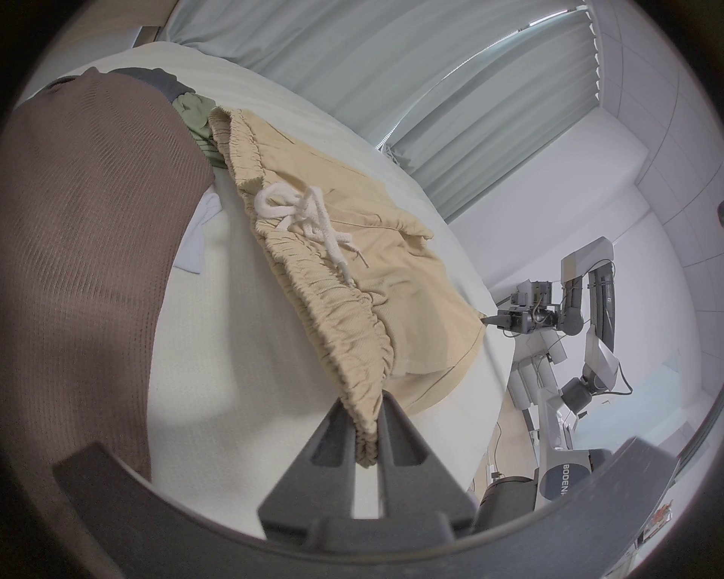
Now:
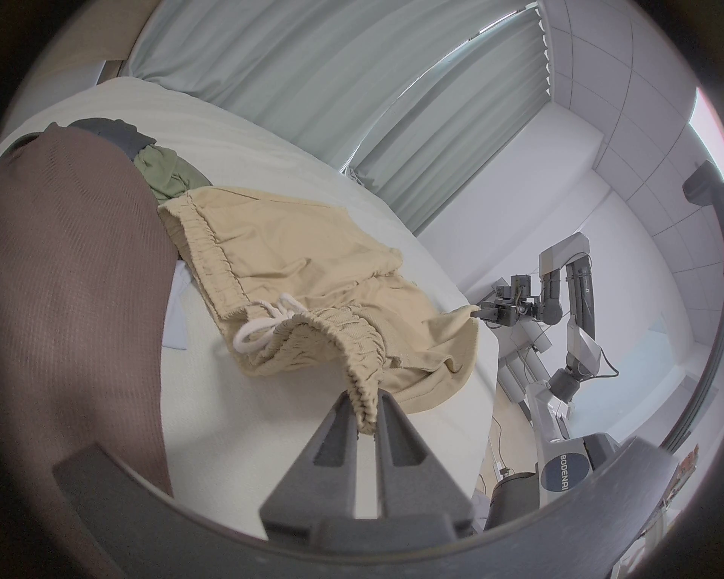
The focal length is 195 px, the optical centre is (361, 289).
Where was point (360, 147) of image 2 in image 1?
[399, 125]
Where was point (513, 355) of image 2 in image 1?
[526, 361]
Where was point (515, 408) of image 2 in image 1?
[518, 415]
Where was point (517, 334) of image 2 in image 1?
[534, 340]
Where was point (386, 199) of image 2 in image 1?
[420, 181]
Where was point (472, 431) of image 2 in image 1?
[480, 422]
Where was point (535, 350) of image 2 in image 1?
[549, 359]
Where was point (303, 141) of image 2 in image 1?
[341, 114]
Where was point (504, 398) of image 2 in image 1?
[510, 403]
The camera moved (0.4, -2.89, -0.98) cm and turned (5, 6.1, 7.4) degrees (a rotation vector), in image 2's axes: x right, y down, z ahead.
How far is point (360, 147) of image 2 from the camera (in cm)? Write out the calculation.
Same point in image 1: (399, 125)
Lens distortion: too large to triangulate
Depth: about 116.4 cm
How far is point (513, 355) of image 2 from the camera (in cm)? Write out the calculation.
Same point in image 1: (526, 361)
Lens distortion: too large to triangulate
Depth: about 198.7 cm
